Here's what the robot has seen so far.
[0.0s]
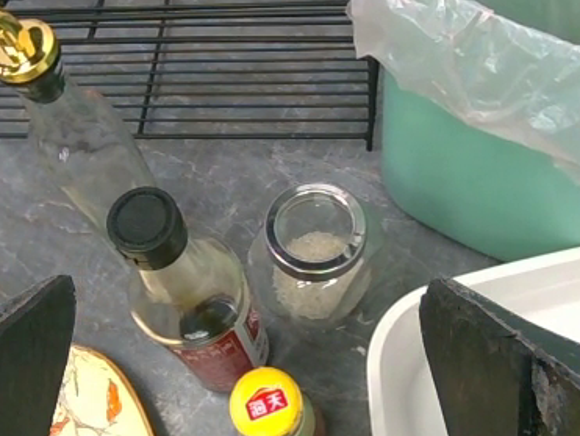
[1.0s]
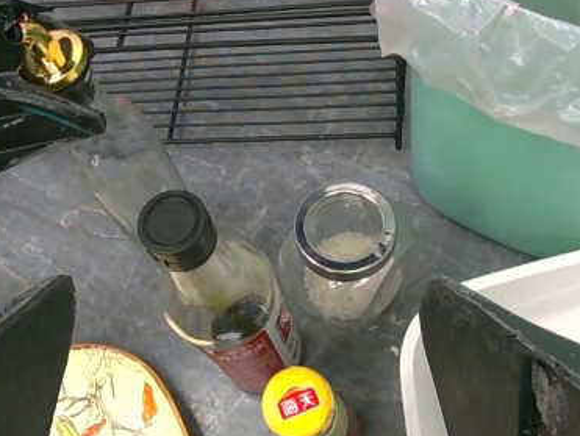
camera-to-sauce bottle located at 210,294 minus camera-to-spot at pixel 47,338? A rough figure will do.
roughly 17 cm

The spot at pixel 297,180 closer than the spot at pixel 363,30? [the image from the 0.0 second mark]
no

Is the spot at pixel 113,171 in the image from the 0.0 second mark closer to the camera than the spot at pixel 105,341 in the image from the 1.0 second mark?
yes

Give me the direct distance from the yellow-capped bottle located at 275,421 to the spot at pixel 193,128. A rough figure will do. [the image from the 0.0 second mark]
roughly 36 cm

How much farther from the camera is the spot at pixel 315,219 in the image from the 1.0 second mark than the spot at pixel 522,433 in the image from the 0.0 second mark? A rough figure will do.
32 cm

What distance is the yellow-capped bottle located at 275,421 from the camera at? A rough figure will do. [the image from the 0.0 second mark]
roughly 27 cm

